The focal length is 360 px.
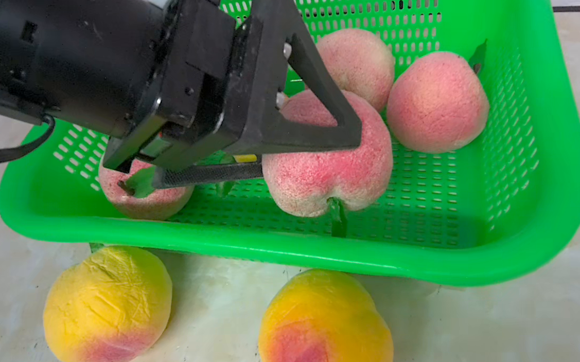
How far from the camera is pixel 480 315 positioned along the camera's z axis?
221 mm

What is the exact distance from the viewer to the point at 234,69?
0.477ft

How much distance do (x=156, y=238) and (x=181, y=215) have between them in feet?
0.433

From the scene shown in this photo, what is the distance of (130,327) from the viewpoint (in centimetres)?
23.2

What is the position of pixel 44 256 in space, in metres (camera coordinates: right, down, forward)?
(-0.234, 0.070, 0.364)

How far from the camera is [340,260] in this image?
16.9 centimetres

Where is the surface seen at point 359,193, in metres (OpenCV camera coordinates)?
(0.040, 0.007, 0.201)

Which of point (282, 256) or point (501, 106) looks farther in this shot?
point (501, 106)

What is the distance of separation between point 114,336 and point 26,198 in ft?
0.383

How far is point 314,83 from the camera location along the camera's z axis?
17.9 centimetres

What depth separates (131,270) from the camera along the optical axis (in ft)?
0.810

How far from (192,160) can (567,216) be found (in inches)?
6.83

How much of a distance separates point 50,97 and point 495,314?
26.2 centimetres

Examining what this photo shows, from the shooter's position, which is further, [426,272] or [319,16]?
[319,16]

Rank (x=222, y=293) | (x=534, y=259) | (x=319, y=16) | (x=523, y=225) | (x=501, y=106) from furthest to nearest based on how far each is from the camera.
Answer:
1. (x=319, y=16)
2. (x=222, y=293)
3. (x=501, y=106)
4. (x=523, y=225)
5. (x=534, y=259)

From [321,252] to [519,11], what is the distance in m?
0.215

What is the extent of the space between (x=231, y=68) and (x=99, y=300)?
0.167m

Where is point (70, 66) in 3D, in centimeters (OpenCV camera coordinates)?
(-8.1, -3.9, 14.4)

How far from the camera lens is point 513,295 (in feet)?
0.724

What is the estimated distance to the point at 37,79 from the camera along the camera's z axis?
0.468 feet

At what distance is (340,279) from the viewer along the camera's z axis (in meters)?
0.206

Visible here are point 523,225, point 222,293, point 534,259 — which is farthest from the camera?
point 222,293

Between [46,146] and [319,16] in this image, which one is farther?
[319,16]
